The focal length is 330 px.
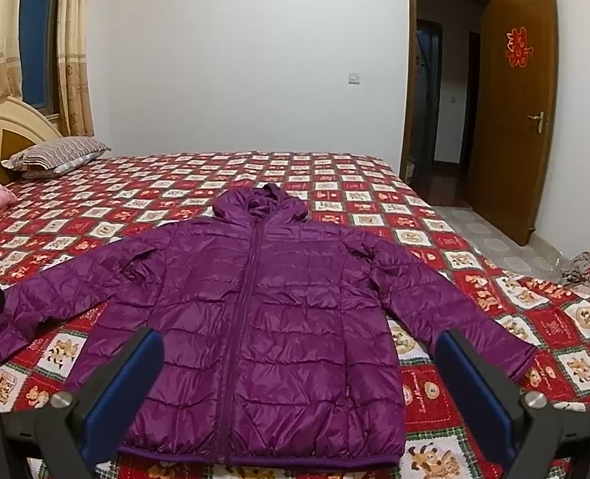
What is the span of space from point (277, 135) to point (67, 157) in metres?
1.581

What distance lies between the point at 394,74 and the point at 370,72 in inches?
8.10

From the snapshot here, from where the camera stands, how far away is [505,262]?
1886 mm

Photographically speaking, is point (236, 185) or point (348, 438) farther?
point (236, 185)

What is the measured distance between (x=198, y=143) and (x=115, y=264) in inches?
83.37

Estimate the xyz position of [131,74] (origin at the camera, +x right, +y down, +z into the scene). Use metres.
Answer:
(-1.337, -1.345, 2.165)

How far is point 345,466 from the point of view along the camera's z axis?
262mm

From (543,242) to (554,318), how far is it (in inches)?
78.83

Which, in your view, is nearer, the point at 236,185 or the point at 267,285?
the point at 267,285

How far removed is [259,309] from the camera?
45.7 cm

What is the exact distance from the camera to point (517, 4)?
61.37 inches

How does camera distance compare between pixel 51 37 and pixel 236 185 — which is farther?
pixel 51 37

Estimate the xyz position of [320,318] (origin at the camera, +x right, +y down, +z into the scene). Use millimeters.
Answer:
(36, 112, 449)

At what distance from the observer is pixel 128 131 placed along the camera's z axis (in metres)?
2.370

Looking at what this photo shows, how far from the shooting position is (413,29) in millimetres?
2099

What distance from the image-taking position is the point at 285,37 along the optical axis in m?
2.140

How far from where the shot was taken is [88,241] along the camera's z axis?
68.8cm

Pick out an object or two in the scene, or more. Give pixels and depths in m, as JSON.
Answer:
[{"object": "bear-print bedspread", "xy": [466, 470], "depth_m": 0.244}, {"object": "purple hooded puffer jacket", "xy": [261, 327], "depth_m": 0.423}]
